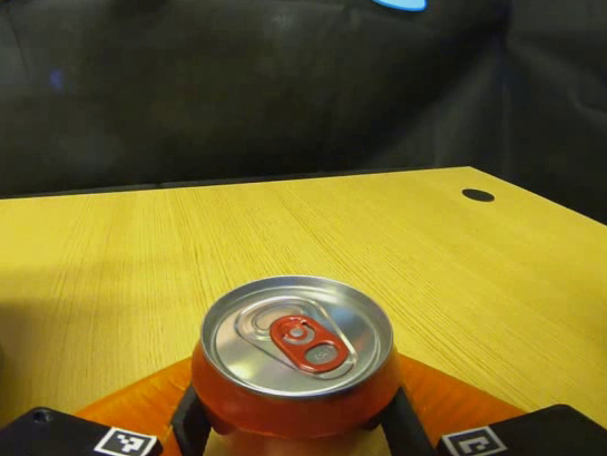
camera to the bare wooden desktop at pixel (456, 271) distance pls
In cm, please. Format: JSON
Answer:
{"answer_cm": 30.7}
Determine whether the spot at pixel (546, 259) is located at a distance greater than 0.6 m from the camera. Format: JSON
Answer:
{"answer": false}
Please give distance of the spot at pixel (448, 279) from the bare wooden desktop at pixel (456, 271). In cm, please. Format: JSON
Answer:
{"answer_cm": 2.0}
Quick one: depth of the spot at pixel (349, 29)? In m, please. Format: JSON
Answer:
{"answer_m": 0.511}
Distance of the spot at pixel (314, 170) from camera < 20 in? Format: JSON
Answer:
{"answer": false}
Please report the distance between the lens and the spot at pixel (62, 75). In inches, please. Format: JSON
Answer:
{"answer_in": 15.0}
